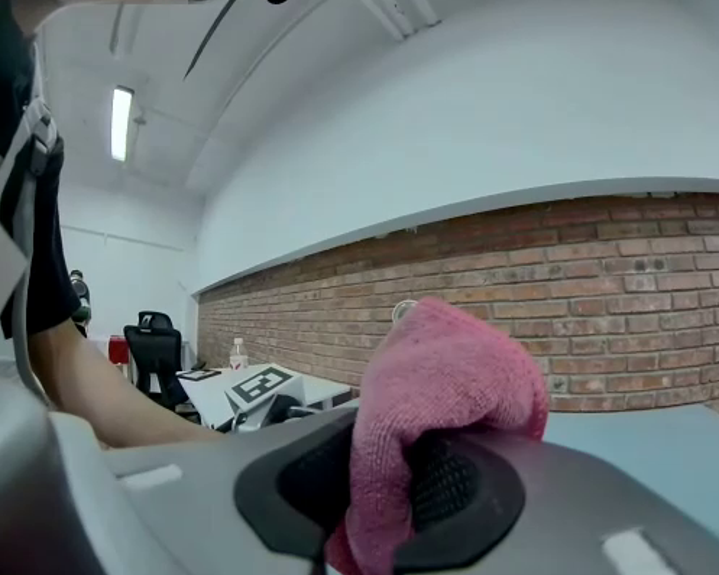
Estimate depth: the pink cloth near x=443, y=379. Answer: 0.073 metres
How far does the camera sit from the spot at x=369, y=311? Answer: 0.947 metres
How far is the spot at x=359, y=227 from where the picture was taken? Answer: 0.880 metres
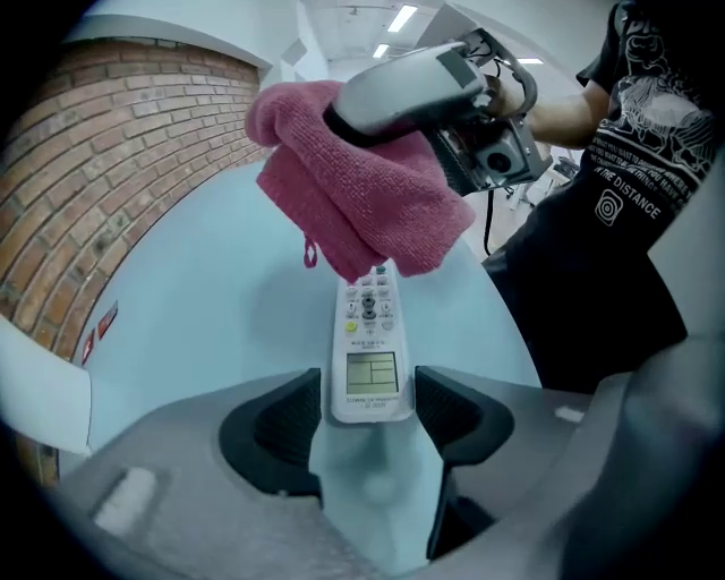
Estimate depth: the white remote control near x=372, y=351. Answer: 0.107 metres
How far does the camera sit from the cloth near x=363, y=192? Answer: 0.066 metres
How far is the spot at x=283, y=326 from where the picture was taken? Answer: 0.132 metres
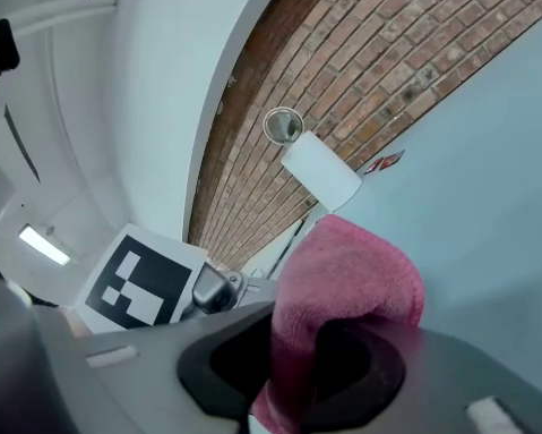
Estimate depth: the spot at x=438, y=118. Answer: 0.267 metres
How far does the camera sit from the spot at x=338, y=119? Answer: 0.532 metres
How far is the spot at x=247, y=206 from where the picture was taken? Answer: 1.109 metres
